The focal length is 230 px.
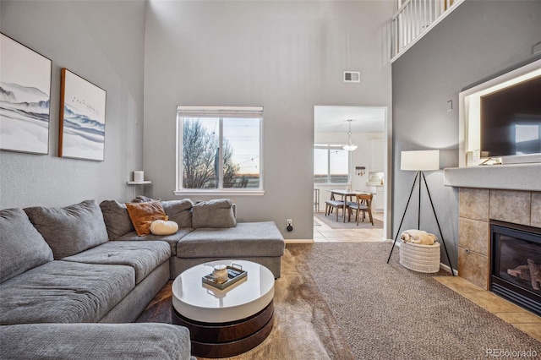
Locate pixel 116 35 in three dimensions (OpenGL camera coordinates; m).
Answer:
(-1.99, 1.86, -2.96)

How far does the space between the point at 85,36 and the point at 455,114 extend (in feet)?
13.8

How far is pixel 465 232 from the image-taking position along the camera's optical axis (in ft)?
8.10

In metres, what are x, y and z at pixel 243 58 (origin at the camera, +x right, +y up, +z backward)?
(-0.44, 1.99, -3.77)

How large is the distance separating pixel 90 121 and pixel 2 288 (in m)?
1.84

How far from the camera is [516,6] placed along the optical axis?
2.04 metres

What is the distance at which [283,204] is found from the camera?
12.5 feet

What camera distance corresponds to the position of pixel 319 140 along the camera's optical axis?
7.49 metres

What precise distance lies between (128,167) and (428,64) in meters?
4.40

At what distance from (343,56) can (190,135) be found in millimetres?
2890

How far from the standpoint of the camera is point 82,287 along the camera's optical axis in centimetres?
138

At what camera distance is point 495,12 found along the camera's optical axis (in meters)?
2.22

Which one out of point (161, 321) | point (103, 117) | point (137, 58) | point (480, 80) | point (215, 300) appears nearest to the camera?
point (215, 300)

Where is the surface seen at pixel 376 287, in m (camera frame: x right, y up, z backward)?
(1.06, -1.08, -2.30)

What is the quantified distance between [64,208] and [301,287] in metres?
2.40

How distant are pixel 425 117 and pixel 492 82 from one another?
93cm

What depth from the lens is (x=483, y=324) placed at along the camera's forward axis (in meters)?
1.73

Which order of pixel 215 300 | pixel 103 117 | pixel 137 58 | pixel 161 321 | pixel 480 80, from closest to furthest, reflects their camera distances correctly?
pixel 215 300, pixel 161 321, pixel 480 80, pixel 103 117, pixel 137 58

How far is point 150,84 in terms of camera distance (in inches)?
146

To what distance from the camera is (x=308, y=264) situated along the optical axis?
2.90m

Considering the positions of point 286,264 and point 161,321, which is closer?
point 161,321

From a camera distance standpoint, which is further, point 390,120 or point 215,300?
point 390,120

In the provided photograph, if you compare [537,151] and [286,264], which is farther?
[286,264]
